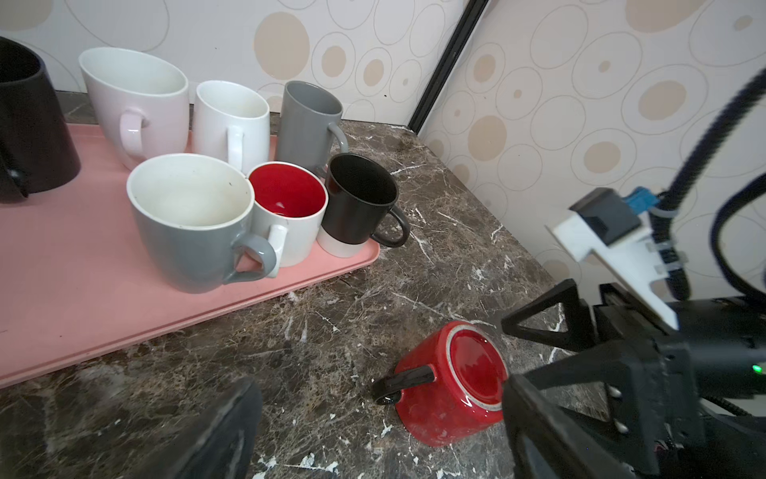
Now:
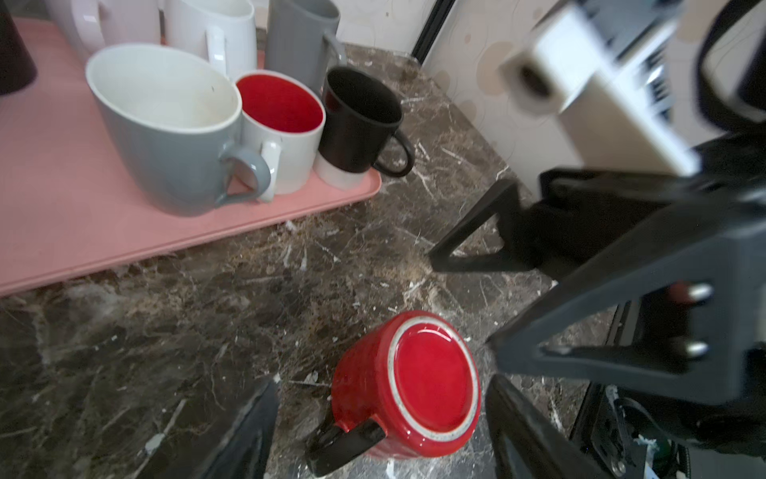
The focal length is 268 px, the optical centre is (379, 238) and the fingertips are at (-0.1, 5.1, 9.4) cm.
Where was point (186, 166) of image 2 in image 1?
[201, 255]
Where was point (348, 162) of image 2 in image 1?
[348, 236]
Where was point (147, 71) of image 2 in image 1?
[176, 175]
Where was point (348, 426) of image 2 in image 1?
out of view
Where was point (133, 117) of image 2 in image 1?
[161, 221]
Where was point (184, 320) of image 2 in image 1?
[186, 400]
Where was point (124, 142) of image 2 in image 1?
[151, 238]
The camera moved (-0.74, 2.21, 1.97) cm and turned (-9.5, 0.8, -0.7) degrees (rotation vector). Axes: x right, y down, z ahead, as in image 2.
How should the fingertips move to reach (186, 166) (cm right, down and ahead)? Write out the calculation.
Match in image 1: (201, 255)
Lens distortion: small, but non-square pixels can throw off triangulation
Depth ≈ 18.3 cm
Right of the camera ≈ -13.2 cm
Down from the camera ≈ -4.6 cm
From the fingertips = (right, down, depth) - fingertips = (-13.2, -4.6, 18.3) - (-0.1, 5.1, 9.4) = (-13.1, -9.7, 8.9) cm
Is that point where the fingertips would close? no
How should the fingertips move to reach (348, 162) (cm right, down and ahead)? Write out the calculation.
Match in image 1: (348, 236)
Lens distortion: small, but non-square pixels can throw off triangulation
Depth ≈ 29.9 cm
Right of the camera ≈ -3.5 cm
Down from the camera ≈ -7.9 cm
From the fingertips = (right, down, depth) - fingertips = (-3.5, -7.9, 29.9) - (-0.1, 5.1, 9.4) = (-3.4, -13.0, 20.5) cm
Is that point where the fingertips would close? no
